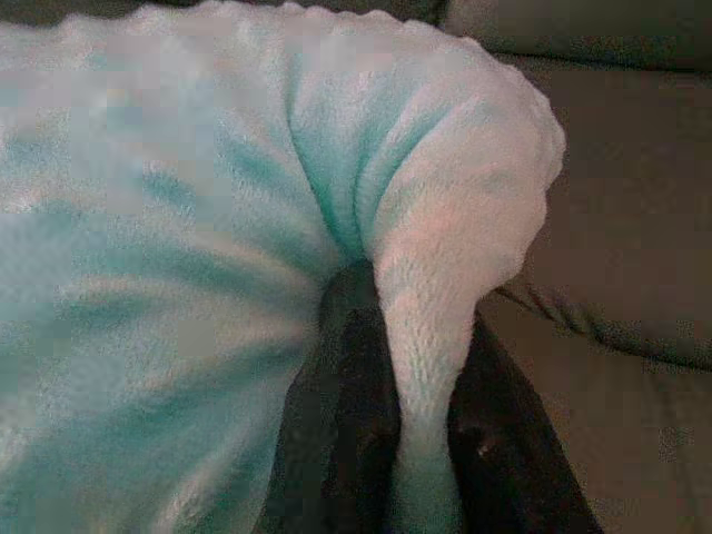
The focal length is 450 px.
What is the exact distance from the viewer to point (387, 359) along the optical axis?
0.064m

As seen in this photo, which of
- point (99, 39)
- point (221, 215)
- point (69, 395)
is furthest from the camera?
point (99, 39)

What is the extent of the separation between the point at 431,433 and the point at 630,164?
373 mm

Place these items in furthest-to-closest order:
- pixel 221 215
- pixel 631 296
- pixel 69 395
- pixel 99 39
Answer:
pixel 631 296 → pixel 99 39 → pixel 221 215 → pixel 69 395

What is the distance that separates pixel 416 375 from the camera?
0.203 ft

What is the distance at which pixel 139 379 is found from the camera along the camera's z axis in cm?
7.1

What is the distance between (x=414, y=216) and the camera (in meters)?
0.079

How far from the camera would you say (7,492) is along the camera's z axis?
0.203 feet

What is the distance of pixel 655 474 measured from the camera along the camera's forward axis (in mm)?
238

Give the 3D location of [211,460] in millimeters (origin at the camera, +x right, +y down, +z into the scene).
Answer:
(-24, 32, 74)

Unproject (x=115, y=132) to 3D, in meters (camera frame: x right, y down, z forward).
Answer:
(-0.049, -0.027, 0.091)

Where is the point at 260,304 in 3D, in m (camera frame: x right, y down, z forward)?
(-0.019, 0.008, 0.089)

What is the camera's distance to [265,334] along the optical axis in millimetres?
87

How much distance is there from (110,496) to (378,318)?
0.049 m

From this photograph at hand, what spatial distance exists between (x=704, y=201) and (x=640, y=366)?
0.150m

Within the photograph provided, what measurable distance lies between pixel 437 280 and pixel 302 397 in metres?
0.026

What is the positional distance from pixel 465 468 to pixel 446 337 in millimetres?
17

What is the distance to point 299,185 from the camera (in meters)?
0.099

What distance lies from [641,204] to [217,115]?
336mm

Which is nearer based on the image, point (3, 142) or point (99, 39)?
point (3, 142)

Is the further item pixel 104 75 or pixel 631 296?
pixel 631 296

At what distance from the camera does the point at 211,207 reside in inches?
3.52

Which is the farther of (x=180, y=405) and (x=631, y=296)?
(x=631, y=296)
